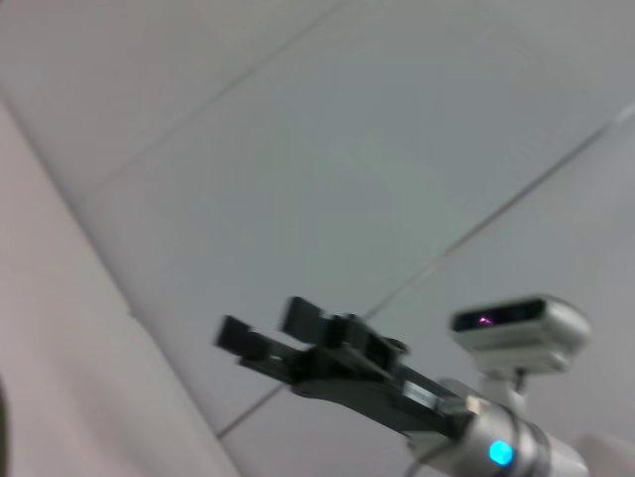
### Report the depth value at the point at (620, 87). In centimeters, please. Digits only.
77.7

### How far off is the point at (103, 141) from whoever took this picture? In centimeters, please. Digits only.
88.5

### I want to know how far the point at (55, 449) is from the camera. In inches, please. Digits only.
15.2

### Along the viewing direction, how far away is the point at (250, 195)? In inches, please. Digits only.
32.2

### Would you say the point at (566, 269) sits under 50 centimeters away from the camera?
No

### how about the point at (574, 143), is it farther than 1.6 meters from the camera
No

